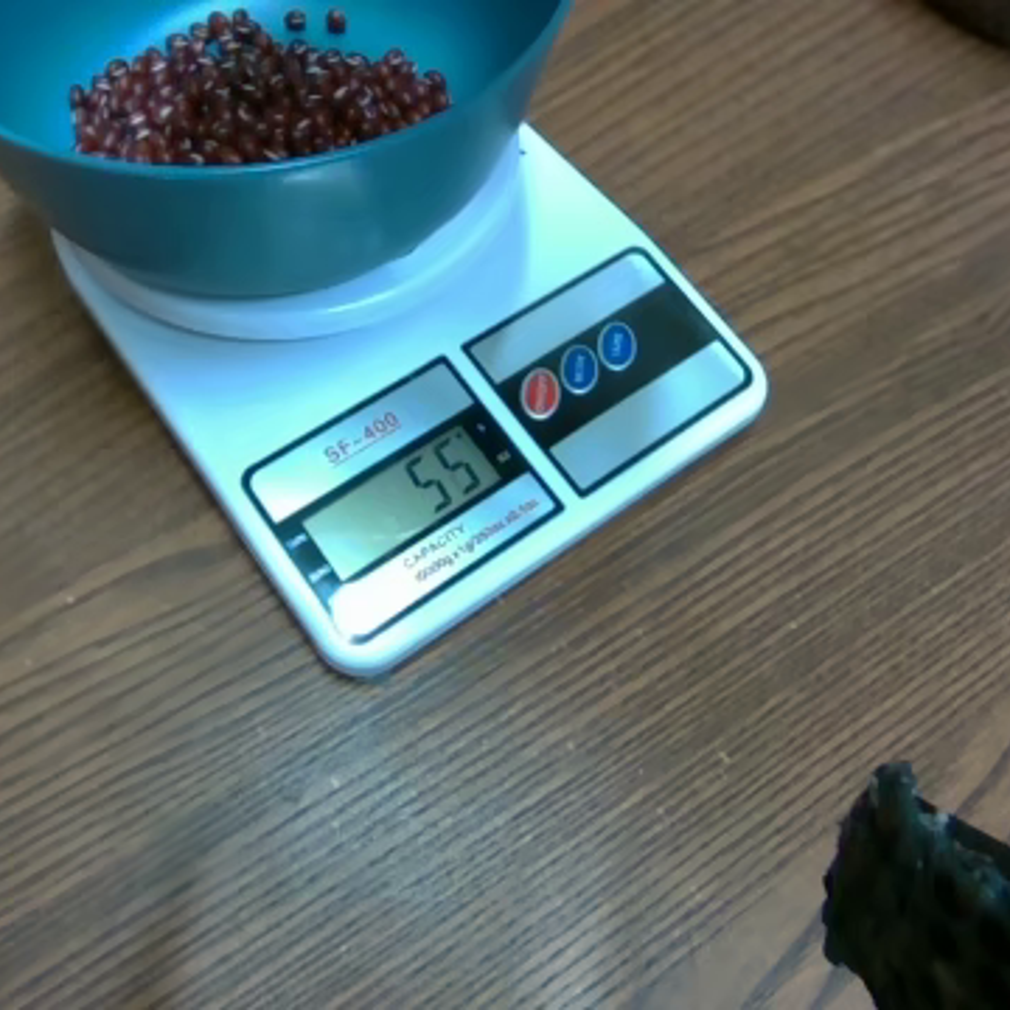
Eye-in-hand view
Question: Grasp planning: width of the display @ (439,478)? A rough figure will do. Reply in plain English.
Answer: The width of the display @ (439,478) is 20 millimeters.

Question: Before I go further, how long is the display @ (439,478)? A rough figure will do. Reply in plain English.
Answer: Judging from the image, the display @ (439,478) is about 51 millimeters long.

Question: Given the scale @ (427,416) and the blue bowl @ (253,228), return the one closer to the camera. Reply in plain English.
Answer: Comparing the scale @ (427,416) and the blue bowl @ (253,228), the smaller distance from the camera belongs to the blue bowl.

